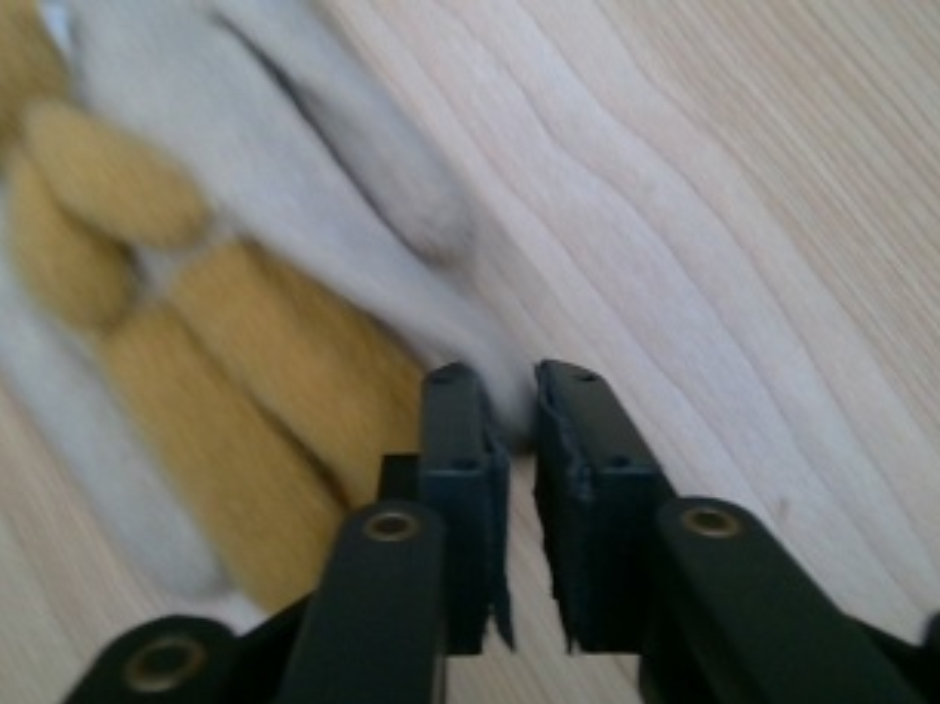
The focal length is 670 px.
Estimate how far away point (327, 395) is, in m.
0.096
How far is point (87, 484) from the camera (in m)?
0.104
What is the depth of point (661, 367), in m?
0.146
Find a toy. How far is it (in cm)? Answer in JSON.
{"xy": [210, 318], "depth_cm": 9.5}
